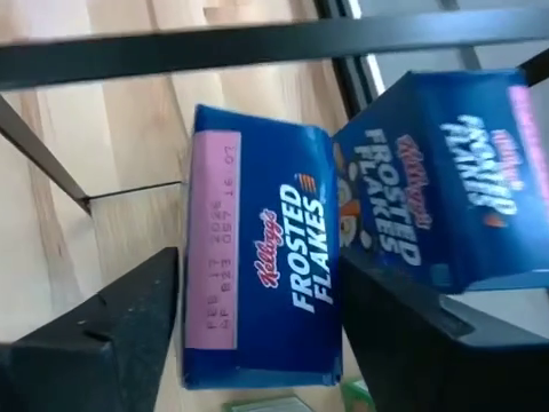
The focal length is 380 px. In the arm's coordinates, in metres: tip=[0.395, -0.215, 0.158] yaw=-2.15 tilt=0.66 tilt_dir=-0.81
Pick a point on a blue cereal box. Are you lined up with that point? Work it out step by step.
Blue cereal box: pixel (451, 216)
Where the gripper would land if it went straight down: (263, 269)
Error right in the picture ≈ 0.055 m
Error up in the picture ≈ 0.016 m
Picture right, in the arm's axes = (cos(yaw), sin(yaw)) = (cos(-2.15), sin(-2.15)) = (-0.547, -0.837)
Picture up, in the arm's axes = (-sin(yaw), cos(yaw)) = (0.837, -0.547)
Move = error right · picture right + error up · picture up = 0.055 · (-0.547, -0.837) + 0.016 · (0.837, -0.547) = (-0.017, -0.055) m
Target = tip + move = (0.395, -0.215) + (-0.017, -0.055) = (0.378, -0.270) m
Length of the move = √((-0.017)² + (-0.055)²) = 0.058 m
Lined up (within 0.02 m)? 0.058 ≥ 0.02, so no
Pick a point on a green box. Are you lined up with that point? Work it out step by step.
Green box: pixel (353, 389)
Where the gripper would land if it went straight down: (263, 269)
Error right in the picture ≈ 0.077 m
Error up in the picture ≈ -0.052 m
Picture right, in the arm's axes = (cos(yaw), sin(yaw)) = (cos(-2.15), sin(-2.15)) = (-0.547, -0.837)
Picture up, in the arm's axes = (-sin(yaw), cos(yaw)) = (0.837, -0.547)
Move = error right · picture right + error up · picture up = 0.077 · (-0.547, -0.837) + (-0.052) · (0.837, -0.547) = (-0.086, -0.036) m
Target = tip + move = (0.395, -0.215) + (-0.086, -0.036) = (0.309, -0.251) m
Length of the move = √((-0.086)² + (-0.036)²) = 0.093 m
Lined up (within 0.02 m)? 0.093 ≥ 0.02, so no
